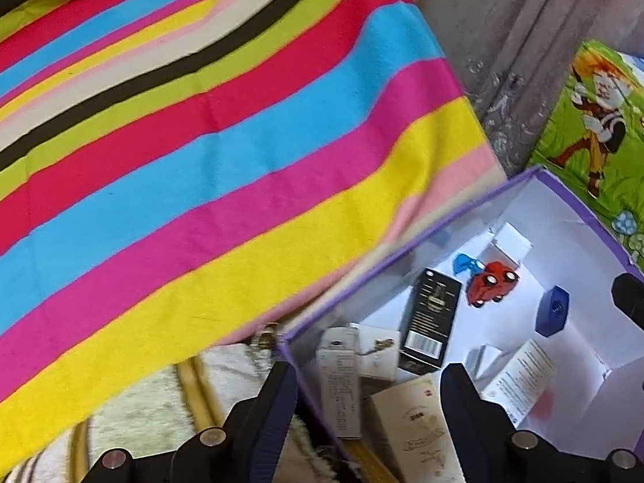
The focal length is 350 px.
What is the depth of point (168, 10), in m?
0.320
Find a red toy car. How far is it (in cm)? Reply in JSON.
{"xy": [495, 282], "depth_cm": 31.8}
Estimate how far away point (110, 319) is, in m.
0.164
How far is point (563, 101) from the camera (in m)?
0.463
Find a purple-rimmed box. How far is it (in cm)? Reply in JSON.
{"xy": [594, 409], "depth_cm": 30.4}
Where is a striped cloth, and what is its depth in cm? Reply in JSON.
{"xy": [163, 139], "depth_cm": 23.0}
